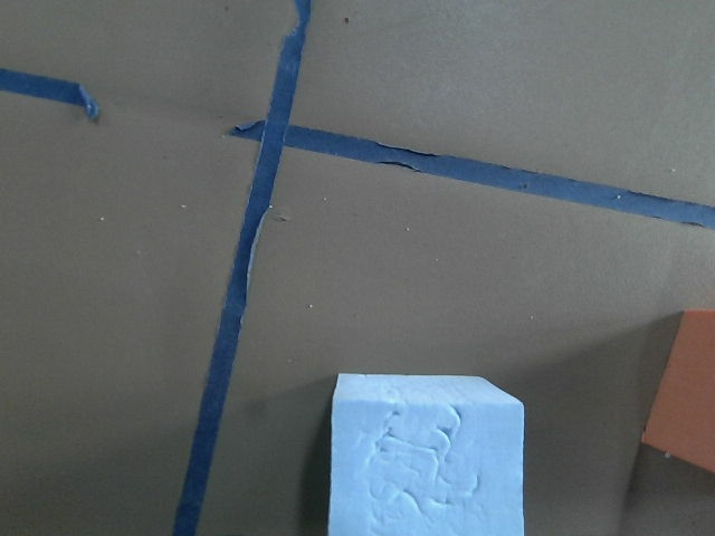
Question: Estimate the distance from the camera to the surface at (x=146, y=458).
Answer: Somewhere near 8.6 inches.

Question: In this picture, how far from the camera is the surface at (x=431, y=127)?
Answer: I'd estimate 9.0 inches.

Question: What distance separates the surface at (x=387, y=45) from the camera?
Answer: The depth is 9.1 inches.

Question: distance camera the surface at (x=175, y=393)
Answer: About 8.6 inches.

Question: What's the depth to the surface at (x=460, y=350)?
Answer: 8.7 inches, roughly.

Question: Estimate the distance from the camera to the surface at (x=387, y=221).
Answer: Roughly 8.9 inches from the viewpoint.

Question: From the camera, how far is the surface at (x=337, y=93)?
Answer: I'd estimate 9.0 inches.

